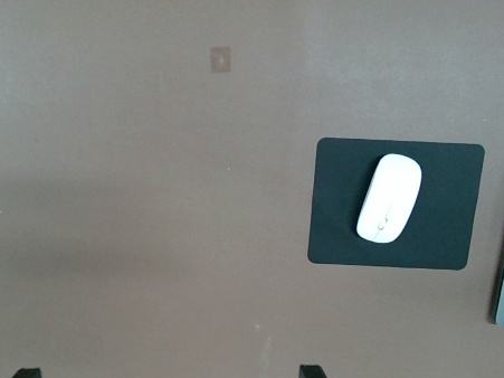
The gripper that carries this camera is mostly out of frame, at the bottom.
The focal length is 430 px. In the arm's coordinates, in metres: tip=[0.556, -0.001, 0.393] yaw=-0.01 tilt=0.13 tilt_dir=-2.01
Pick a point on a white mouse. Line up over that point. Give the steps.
White mouse: pixel (391, 195)
Spot straight below the gripper: (208, 195)
Offset right in the image ~ 0.223 m
Offset up in the image ~ 0.001 m
Image right, in the arm's axes = (cos(yaw), sin(yaw)) = (cos(-0.01), sin(-0.01)) = (1.000, -0.010)
Image up, in the arm's axes = (-sin(yaw), cos(yaw)) = (0.010, 1.000)
Move = offset right * image right + offset up * image up = 0.223 * (1.000, -0.010) + 0.001 * (0.010, 1.000) = (0.223, -0.001) m
Target = tip + move = (0.556, -0.001) + (0.223, -0.001) = (0.779, -0.002) m
Length of the move = sqrt(0.223**2 + (-0.001)**2) = 0.223 m
Already lined up (within 0.02 m)? 0.223 >= 0.02, so no
